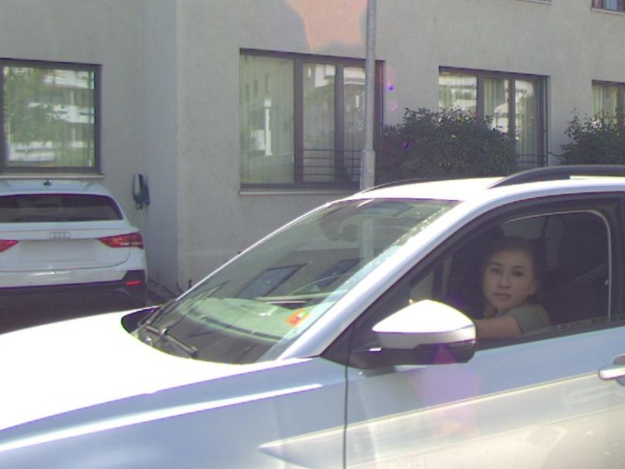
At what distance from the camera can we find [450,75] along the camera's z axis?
13249mm

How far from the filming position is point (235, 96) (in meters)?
11.9

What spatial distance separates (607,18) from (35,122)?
33.5 ft

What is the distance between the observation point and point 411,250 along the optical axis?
7.31 ft

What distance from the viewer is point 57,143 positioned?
43.9ft

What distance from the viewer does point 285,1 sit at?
453 inches

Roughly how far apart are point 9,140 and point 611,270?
12037 millimetres

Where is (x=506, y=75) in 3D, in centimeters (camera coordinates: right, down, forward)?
(344, -270, 1345)

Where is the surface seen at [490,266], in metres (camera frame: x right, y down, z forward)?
(0.81, 0.14, 3.50)

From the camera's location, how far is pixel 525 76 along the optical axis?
1400cm

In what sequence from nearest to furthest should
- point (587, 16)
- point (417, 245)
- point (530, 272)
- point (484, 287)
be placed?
point (417, 245), point (530, 272), point (484, 287), point (587, 16)

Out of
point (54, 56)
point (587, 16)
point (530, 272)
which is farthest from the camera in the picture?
point (587, 16)

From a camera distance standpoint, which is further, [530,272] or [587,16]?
[587,16]

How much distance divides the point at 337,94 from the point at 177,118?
8.79 feet

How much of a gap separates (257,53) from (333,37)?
3.85 feet

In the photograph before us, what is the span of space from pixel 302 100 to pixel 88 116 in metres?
3.61

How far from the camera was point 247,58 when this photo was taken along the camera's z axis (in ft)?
39.0

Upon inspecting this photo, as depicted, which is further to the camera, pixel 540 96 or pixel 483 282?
pixel 540 96

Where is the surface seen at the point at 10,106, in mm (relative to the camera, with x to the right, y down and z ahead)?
(-4717, -1962, 13090)

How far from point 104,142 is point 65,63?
1.41 metres

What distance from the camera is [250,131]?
12.0 metres

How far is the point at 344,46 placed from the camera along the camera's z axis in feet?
39.1

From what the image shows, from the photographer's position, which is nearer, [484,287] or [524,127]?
[484,287]
